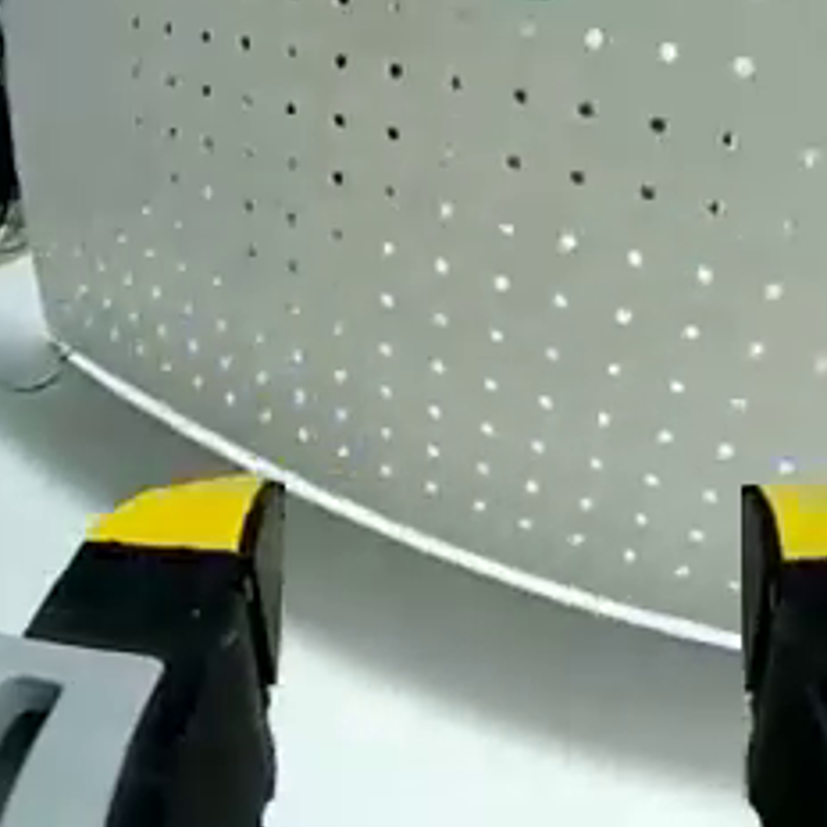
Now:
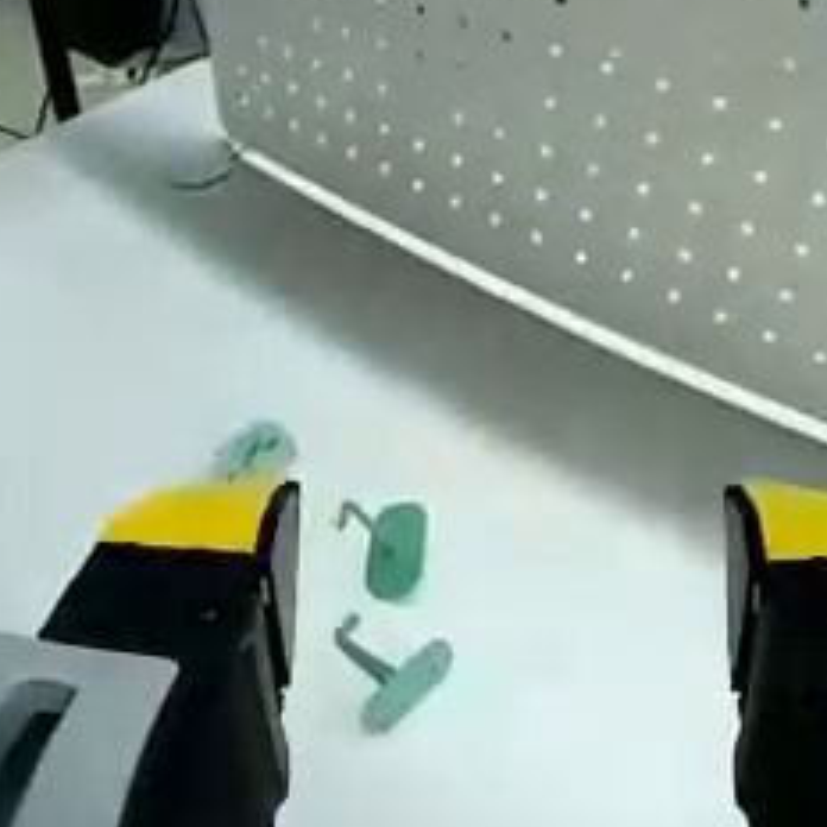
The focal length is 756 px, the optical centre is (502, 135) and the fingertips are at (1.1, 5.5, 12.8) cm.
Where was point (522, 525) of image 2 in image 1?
[346, 726]
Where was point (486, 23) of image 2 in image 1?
[284, 229]
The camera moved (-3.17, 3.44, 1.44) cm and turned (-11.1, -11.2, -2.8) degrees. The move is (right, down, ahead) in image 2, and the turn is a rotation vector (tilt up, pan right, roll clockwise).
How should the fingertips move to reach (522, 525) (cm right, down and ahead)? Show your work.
Match in image 1: (346, 726)
Lens distortion: too large to triangulate
Estimated depth ~ 28.8 cm
Right of the camera ~ 0.8 cm
Down from the camera ~ 16.5 cm
From the fingertips = (right, down, depth) - fingertips = (0.8, 16.5, 28.8) - (1.1, 5.5, 12.8) = (-0.3, 11.0, 16.0) cm
Is that point where the fingertips would close? no
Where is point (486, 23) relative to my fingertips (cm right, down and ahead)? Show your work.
Match in image 1: (284, 229)
Lens distortion: too large to triangulate
Estimated depth ~ 34.9 cm
Right of the camera = (x - centre x) * depth / focal length = (486 - 502) * 34.9 / 756 = -0.7 cm
Down from the camera = (y - centre y) * depth / focal length = (23 - 135) * 34.9 / 756 = -5.2 cm
From the fingertips = (right, down, depth) - fingertips = (-0.7, -5.2, 34.9) - (1.1, 5.5, 12.8) = (-1.8, -10.7, 22.1) cm
Is that point where the fingertips would close? no
